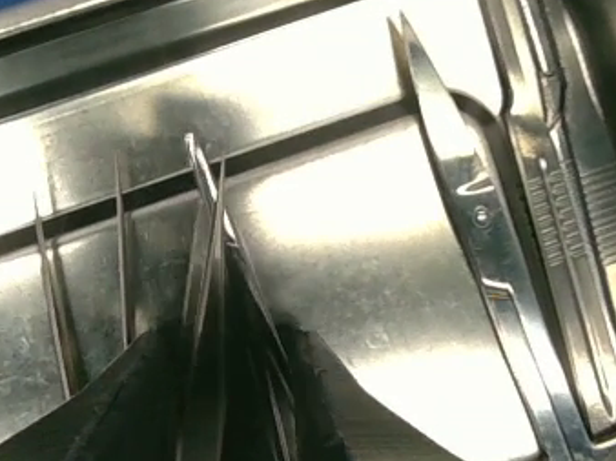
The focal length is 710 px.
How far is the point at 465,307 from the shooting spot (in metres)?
0.164

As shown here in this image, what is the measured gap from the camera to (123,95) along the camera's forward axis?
5.92 inches

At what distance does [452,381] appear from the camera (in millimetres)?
165

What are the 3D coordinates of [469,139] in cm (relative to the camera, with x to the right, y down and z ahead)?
(3.6, -2.0, 16.1)

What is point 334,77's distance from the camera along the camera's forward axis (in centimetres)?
15.7

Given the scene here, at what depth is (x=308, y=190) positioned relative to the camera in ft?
0.517

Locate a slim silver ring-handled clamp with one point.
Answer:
(195, 276)

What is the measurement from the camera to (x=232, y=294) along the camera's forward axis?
0.155 meters

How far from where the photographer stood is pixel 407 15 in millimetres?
158

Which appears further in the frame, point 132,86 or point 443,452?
point 132,86

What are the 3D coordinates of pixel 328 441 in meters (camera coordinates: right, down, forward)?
(0.003, 0.027, 0.090)

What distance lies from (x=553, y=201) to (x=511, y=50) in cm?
3.6

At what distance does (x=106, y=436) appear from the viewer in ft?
0.295

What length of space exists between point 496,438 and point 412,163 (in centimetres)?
6.7

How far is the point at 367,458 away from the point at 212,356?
0.076m

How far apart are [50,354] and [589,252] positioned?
0.124 meters
